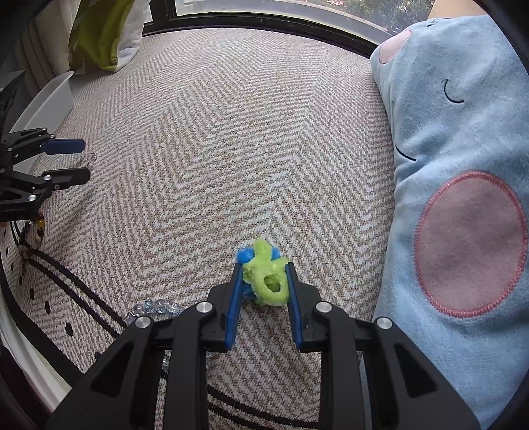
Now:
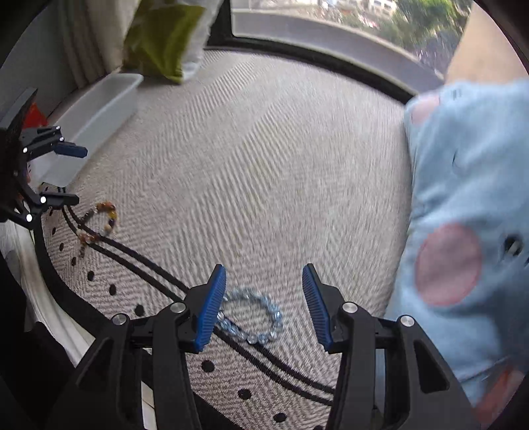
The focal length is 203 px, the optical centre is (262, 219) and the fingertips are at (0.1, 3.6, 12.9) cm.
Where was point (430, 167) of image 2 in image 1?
[413, 105]
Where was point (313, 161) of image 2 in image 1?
[250, 119]
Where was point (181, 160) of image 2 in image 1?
[99, 148]
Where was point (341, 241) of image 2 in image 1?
[293, 220]
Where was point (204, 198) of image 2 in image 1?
[115, 187]
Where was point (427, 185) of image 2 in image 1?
[414, 128]
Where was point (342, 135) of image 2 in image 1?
[291, 86]
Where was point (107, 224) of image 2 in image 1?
[37, 235]
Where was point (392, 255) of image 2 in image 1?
[375, 233]
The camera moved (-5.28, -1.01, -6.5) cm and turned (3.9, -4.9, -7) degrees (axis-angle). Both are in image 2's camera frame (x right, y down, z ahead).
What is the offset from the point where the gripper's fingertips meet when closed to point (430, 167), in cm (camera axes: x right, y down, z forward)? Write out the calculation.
Same point in image 1: (413, 105)
Lens distortion: too large to triangulate
Depth ≈ 17.2 cm
Right of the camera ≈ 19.8 cm
Down from the camera ≈ -6.1 cm
Offset = (right, down, depth) − fingertips = (19.8, -6.1, 17.2) − (0.1, 3.6, 12.9) = (19.7, -9.7, 4.3) cm
Would the fingertips close on that exact spot? no
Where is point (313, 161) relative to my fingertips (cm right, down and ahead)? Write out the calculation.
Same point in image 1: (250, 119)
Lens distortion: too large to triangulate
Depth ≈ 25.5 cm
Right of the camera ≈ 6.9 cm
Down from the camera ≈ -7.7 cm
Offset = (right, down, depth) − fingertips = (6.9, -7.7, 25.5) − (0.1, 3.6, 12.9) = (6.8, -11.3, 12.6) cm
Would the fingertips close on that exact spot? no
